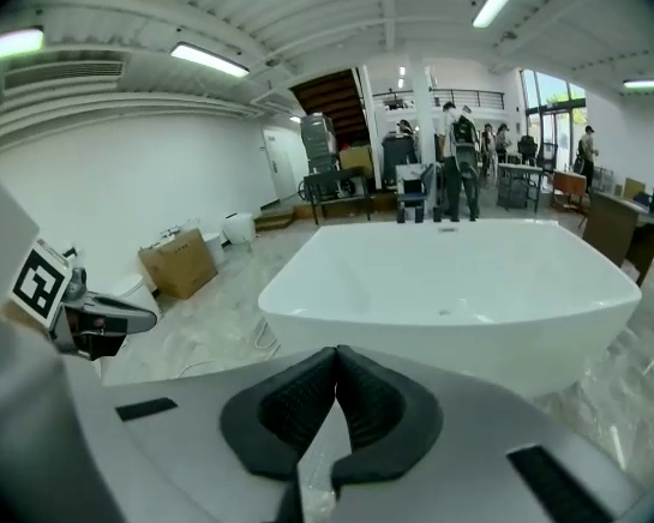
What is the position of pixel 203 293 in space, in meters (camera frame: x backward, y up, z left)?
(-1.804, -0.360, 1.378)

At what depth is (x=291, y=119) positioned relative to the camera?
4.493 m

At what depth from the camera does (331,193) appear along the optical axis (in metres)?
3.250

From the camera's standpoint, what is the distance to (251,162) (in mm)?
3590

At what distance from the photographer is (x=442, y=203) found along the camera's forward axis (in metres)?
2.500

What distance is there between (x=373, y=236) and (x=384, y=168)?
2.756 meters

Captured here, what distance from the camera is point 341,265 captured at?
938 millimetres

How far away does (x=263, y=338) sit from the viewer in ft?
3.745

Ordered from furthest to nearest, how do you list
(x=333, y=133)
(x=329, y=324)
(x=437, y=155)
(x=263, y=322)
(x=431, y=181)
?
(x=333, y=133) > (x=437, y=155) > (x=431, y=181) > (x=263, y=322) > (x=329, y=324)

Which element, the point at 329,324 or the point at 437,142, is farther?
the point at 437,142

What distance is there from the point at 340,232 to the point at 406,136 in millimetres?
2876

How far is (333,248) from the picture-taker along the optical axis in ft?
3.188

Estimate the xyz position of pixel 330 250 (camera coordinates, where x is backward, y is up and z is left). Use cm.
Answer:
(-97.3, 6.2, -1.9)

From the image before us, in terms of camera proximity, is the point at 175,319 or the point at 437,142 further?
the point at 437,142

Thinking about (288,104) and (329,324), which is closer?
(329,324)

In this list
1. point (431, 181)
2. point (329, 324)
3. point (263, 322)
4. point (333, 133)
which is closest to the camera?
point (329, 324)

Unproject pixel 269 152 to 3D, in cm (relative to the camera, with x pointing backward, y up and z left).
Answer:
(-410.8, 276.5, 150.7)

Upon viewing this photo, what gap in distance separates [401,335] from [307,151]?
11.854ft

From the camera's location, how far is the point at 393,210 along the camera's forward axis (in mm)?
3040

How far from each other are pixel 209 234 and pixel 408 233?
8.497ft

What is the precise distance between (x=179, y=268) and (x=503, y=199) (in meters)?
4.960

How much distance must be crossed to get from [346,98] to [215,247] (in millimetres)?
3860

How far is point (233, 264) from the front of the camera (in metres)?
2.341
